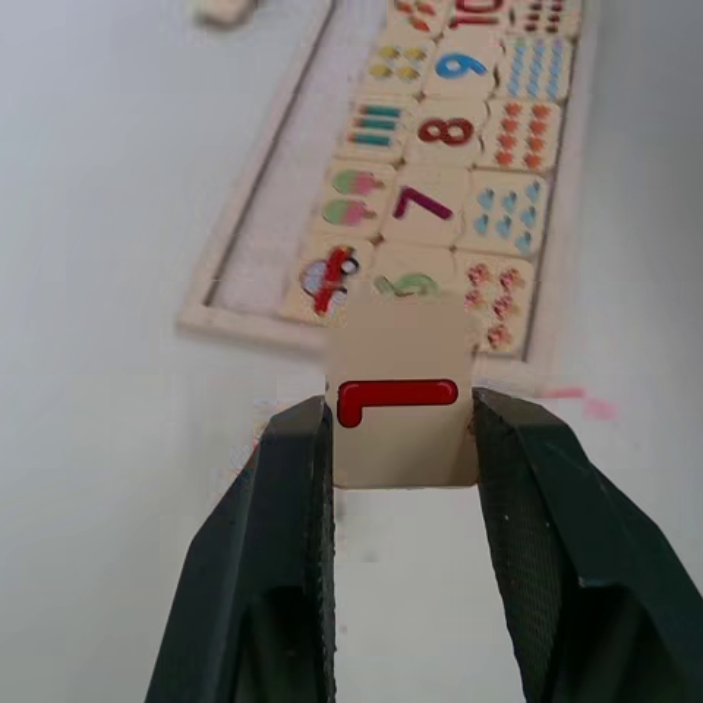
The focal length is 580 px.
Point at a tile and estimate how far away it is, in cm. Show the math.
Pixel: (508, 204)
Endpoints: (465, 207), (544, 218)
Apparent size = √((544 − 465)² + (218 − 207)²) = 80 px
Actual size ≈ 2.7 cm
Depth = focal length × actual size ÷ apparent size = 580 × 2.7 ÷ 80 = 19.6 cm
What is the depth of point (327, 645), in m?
0.067
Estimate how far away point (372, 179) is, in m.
0.216
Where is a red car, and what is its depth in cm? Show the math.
Pixel: (322, 279)
Endpoints: (309, 294), (358, 264)
Apparent size = √((358 − 309)² + (294 − 264)²) = 57 px
Actual size ≈ 2.0 cm
Depth = focal length × actual size ÷ apparent size = 580 × 2.0 ÷ 57 = 20.4 cm
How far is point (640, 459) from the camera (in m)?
0.162
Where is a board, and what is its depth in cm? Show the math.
Pixel: (423, 139)
Endpoints: (259, 139), (576, 200)
Apparent size = √((576 − 259)² + (200 − 139)²) = 323 px
Actual size ≈ 12.6 cm
Depth = focal length × actual size ÷ apparent size = 580 × 12.6 ÷ 323 = 22.6 cm
